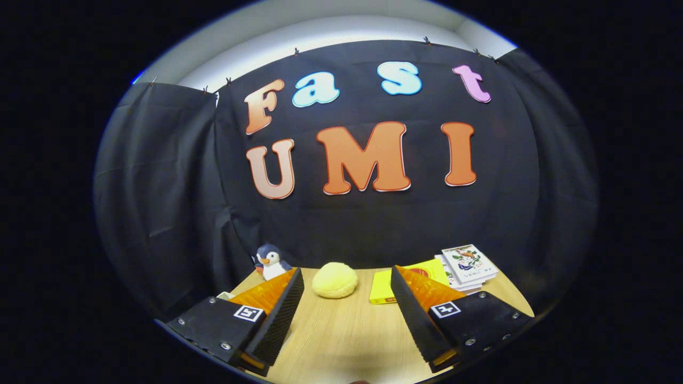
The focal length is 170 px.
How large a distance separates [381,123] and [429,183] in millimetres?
342

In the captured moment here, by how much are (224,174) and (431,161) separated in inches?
46.55

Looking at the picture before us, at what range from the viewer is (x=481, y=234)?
633mm

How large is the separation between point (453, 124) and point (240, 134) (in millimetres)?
1121

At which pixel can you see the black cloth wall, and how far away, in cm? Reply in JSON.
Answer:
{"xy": [373, 213], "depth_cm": 73.8}

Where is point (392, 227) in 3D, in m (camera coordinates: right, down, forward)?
(0.202, 0.142, 0.731)

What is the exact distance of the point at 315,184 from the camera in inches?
30.75

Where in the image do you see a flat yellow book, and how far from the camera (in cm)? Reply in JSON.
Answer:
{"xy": [383, 287], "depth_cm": 53.4}

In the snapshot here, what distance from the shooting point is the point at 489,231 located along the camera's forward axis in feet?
2.029

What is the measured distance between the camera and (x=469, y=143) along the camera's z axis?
569 millimetres

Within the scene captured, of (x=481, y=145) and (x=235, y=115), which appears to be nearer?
(x=481, y=145)

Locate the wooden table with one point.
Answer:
[341,336]

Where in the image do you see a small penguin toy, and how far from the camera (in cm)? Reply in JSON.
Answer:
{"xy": [270, 261], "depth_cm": 61.1}

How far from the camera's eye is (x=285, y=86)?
71.8 cm

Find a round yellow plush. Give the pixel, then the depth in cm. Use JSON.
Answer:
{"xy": [334, 280], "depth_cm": 53.6}

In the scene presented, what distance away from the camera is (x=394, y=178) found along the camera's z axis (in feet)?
2.248

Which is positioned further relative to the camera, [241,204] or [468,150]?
[241,204]

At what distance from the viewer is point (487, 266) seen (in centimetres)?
42.7

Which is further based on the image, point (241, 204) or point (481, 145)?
point (241, 204)

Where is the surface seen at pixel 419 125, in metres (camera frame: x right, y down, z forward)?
(0.296, -0.345, 0.611)

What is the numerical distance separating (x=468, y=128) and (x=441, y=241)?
59.0 centimetres

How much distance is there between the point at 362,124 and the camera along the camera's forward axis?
670mm
